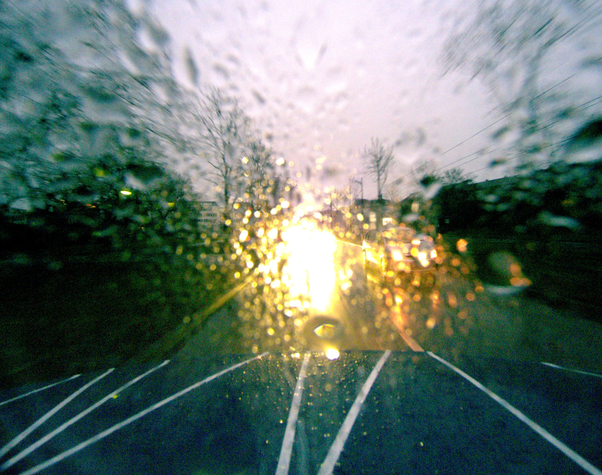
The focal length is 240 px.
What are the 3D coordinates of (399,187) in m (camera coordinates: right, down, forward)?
(16.30, -8.40, 38.54)

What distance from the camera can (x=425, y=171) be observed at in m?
28.7

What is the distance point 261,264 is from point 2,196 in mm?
23107

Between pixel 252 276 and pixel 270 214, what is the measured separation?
3238 cm

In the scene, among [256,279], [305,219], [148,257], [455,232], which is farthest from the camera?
[455,232]

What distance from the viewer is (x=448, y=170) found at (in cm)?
4482

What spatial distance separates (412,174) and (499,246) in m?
15.7

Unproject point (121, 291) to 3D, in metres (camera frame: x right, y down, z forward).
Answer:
(-4.56, 1.37, 6.21)

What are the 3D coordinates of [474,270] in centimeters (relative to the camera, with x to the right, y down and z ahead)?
(573, 109, 765)

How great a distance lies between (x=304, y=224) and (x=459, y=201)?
42550mm

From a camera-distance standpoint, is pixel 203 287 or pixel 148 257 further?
pixel 148 257

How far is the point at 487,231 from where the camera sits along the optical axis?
109ft

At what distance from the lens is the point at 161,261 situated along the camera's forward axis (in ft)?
41.7

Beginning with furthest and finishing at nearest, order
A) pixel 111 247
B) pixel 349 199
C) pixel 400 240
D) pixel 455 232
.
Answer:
1. pixel 455 232
2. pixel 349 199
3. pixel 111 247
4. pixel 400 240

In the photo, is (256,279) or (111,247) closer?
(256,279)

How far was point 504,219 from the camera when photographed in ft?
108

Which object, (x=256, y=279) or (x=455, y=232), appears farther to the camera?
(x=455, y=232)

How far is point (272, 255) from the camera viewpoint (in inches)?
647

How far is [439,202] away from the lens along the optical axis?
47712mm

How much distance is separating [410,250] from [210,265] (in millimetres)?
9103

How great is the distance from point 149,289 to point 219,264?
5.85m

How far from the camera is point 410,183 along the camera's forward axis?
30.8 m

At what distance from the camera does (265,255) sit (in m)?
16.6
